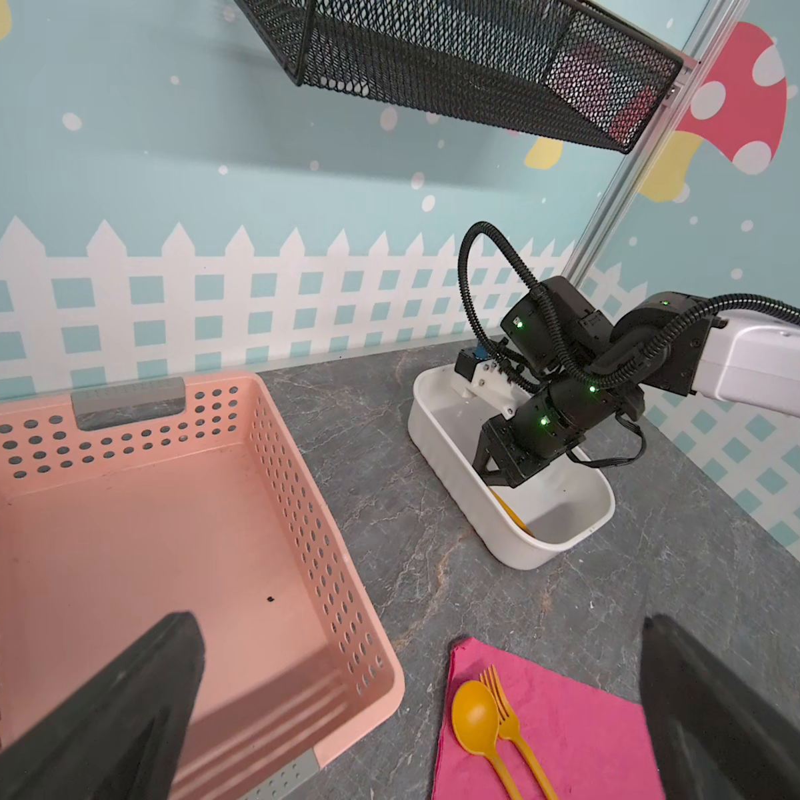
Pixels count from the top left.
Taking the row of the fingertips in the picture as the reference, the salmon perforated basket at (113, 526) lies above it.
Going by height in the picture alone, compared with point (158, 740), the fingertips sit higher.
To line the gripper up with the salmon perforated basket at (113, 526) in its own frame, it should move 24.7 cm left and 17.3 cm down.
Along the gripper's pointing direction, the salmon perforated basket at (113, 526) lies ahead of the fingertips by 22.2 cm.
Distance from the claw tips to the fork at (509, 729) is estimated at 34.0 cm.
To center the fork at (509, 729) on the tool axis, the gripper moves 7.5 cm right and 30.0 cm down.
